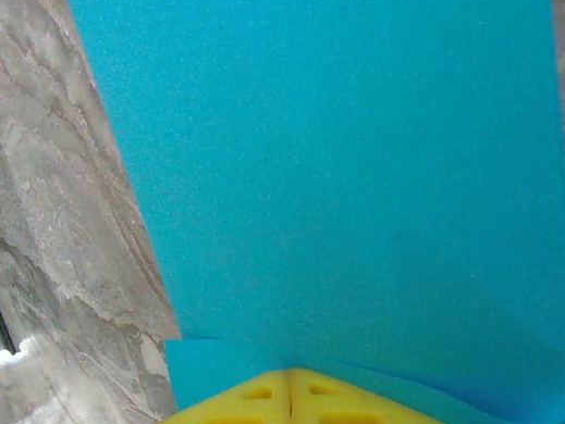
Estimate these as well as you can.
Prompt: Guess how far the sheet at column 342, row 164 is from the lens.
Response: 0.067 meters, roughly.

Prompt: distance camera pixel column 219, row 45
Response: Around 0.077 meters.

Prompt: How much farther off is pixel column 20, row 210 than pixel column 354, row 309?
Response: I'd say 0.139 meters.

Prompt: Is pixel column 32, row 148 or pixel column 135, row 198 the nearer one?
Response: Pixel column 135, row 198 is closer.

Prompt: How much farther away does pixel column 176, row 386 sit than pixel column 346, row 413?
Response: Pixel column 176, row 386 is 0.067 meters farther back.

